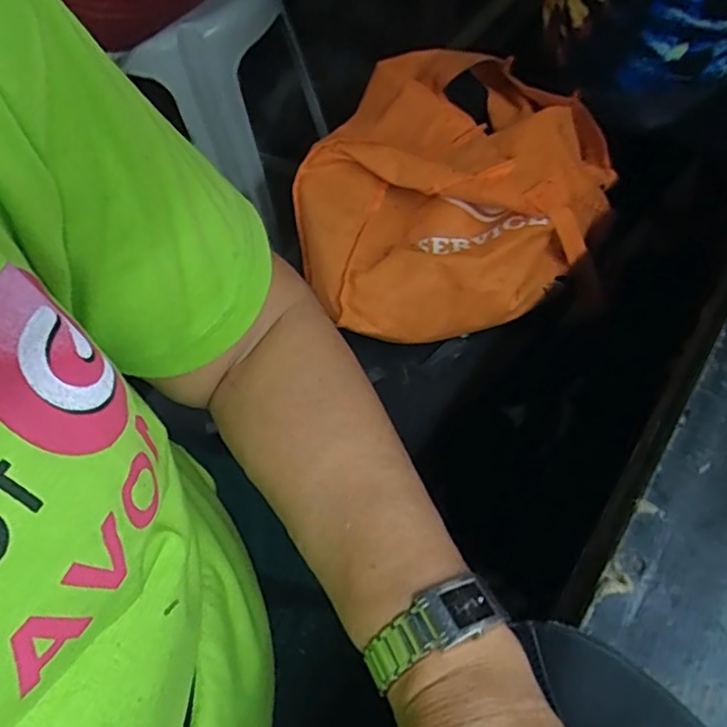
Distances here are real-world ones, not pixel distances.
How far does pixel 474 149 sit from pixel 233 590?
0.47m

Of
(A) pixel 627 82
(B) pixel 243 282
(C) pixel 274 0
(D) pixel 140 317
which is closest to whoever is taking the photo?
(D) pixel 140 317

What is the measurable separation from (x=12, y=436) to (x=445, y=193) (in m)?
0.46

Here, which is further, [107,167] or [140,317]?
[140,317]

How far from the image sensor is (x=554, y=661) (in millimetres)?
244

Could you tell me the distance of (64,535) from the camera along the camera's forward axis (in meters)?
0.18

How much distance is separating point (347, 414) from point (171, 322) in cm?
8.9

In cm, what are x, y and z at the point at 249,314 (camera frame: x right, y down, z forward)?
(-5.4, -2.3, 28.1)

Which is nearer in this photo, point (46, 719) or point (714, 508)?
point (46, 719)

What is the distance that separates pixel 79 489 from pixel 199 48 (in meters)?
0.84

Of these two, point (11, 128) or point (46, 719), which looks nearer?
point (11, 128)

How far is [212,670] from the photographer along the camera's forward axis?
29.2cm

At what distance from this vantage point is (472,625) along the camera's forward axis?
0.22m

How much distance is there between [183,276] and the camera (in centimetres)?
25.3

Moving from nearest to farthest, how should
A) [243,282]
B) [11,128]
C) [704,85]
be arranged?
[11,128]
[243,282]
[704,85]

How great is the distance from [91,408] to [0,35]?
112 mm

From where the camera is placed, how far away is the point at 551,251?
1.788 feet

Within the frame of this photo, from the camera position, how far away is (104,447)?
0.20m

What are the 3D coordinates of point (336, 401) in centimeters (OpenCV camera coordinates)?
(-1.3, 1.8, 28.1)

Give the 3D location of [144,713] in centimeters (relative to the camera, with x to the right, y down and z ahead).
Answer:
(-8.3, 13.3, 22.5)

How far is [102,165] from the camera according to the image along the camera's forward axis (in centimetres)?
20.7

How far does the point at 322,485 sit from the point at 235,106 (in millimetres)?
805

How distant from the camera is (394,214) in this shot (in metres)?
0.60
